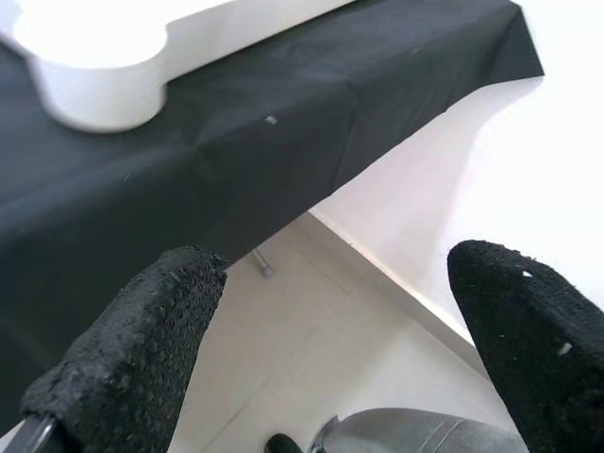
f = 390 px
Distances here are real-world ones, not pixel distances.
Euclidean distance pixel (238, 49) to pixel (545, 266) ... 27.7 cm.
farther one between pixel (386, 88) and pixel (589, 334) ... Pixel (386, 88).
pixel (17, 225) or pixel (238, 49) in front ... Pixel (17, 225).
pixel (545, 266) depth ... 8.0 cm.
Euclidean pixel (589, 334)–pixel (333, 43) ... 32.7 cm.
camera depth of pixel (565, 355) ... 6.2 cm.
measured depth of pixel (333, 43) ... 33.6 cm.
